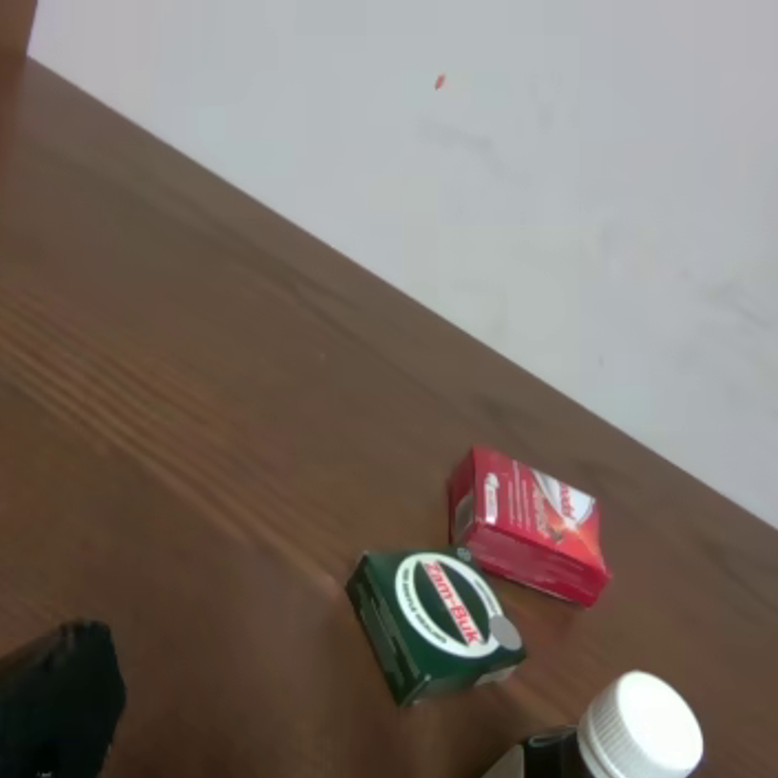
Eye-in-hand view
- Give the sideways, vertical and forward/back distances from the fingertips to the white cap. Tell me briefly.
- That's 5.3 cm right, 9.4 cm down and 6.2 cm forward.
- find the forward offset of the red box at pixel (522, 520) from the fingertips along the gripper's pointing direction
Tell me briefly.
- 24.4 cm.
- Suppose you drive the end effector forward by 20 cm. Would you still come up short of the green box at pixel (445, 639)? Yes or no?
- no
- Please say whether the red box at pixel (522, 520) lies to the right of the robot's hand. Yes or no?
- yes
